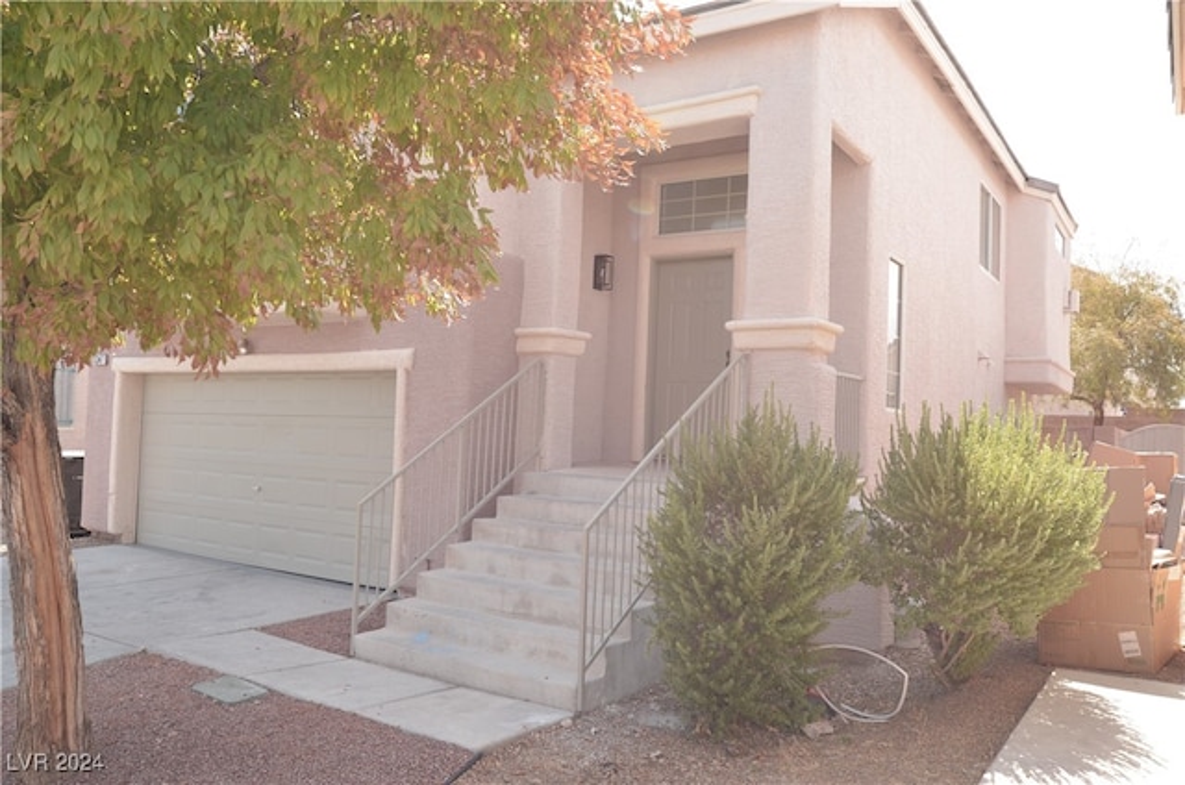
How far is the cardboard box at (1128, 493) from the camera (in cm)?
602.0
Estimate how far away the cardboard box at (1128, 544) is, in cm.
597.7
